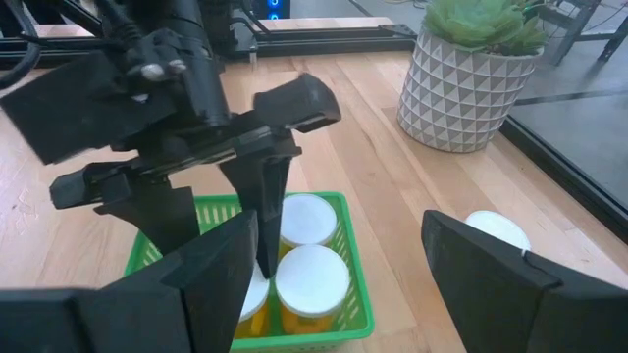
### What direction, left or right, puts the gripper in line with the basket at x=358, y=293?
right

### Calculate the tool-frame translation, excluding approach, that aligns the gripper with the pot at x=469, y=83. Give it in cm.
15.5 centimeters to the right / 2.9 centimeters up

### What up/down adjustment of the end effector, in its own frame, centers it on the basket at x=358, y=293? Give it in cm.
8.1 centimeters down

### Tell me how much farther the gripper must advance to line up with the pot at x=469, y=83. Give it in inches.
9.9 inches

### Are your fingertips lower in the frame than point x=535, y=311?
no

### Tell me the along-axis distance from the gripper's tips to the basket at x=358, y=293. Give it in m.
0.062 meters

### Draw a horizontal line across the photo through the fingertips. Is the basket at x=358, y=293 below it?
yes

